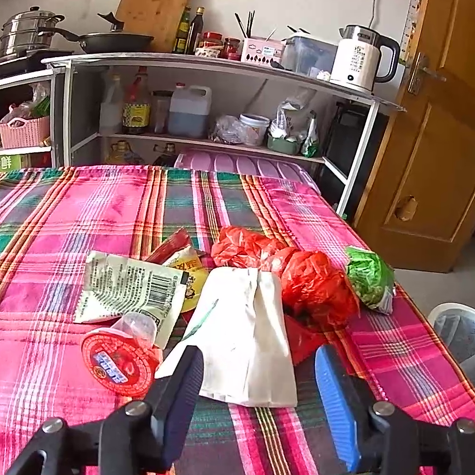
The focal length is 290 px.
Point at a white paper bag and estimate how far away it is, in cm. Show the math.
Pixel: (237, 327)
Opposite edges: (223, 401), (248, 268)
Size in the image = sqrt((248 - 223)^2 + (401 - 268)^2) = 135 px
True size: about 8.0 cm
Distance = focal length * true size / size in the image = 290 * 8.0 / 135 = 17.2 cm
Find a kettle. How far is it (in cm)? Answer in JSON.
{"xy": [358, 52], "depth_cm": 67.9}
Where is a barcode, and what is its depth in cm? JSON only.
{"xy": [160, 286], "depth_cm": 20.3}
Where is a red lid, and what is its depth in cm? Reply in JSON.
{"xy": [123, 361], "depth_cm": 13.9}
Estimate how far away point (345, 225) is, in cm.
39.6
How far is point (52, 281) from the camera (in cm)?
20.4
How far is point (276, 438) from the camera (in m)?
0.151
